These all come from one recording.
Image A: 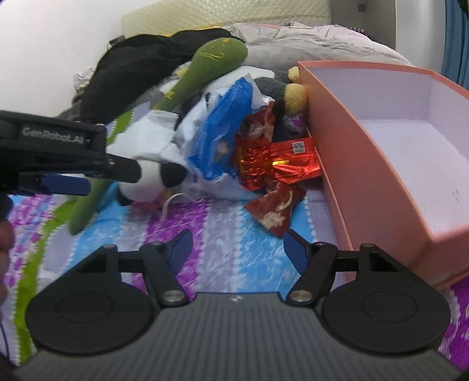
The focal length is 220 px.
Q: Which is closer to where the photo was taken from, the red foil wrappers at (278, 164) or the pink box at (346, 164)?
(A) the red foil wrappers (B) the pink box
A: (B) the pink box
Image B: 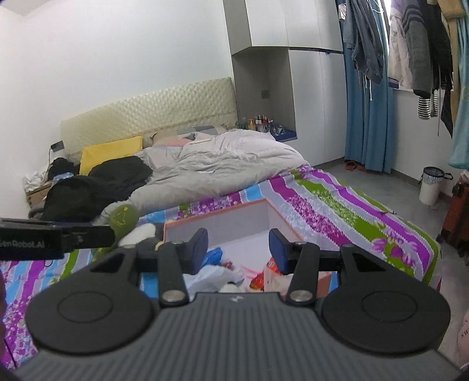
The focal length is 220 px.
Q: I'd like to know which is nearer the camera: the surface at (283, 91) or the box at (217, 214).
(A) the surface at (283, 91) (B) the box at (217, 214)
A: (B) the box at (217, 214)
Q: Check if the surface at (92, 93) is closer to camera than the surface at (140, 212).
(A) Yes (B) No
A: (B) No
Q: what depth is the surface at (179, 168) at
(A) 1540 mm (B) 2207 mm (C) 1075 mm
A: (C) 1075 mm
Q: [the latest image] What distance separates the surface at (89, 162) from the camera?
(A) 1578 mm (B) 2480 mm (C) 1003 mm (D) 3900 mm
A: (A) 1578 mm
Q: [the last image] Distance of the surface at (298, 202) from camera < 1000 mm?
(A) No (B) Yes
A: (B) Yes
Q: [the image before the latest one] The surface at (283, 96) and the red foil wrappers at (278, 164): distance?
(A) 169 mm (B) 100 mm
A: (B) 100 mm
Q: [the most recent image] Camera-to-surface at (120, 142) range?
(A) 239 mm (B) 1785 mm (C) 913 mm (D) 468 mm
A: (B) 1785 mm
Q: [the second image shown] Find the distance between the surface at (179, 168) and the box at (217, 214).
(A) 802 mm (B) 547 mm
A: (B) 547 mm
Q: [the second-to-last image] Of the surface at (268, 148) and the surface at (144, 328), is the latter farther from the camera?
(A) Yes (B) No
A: (B) No
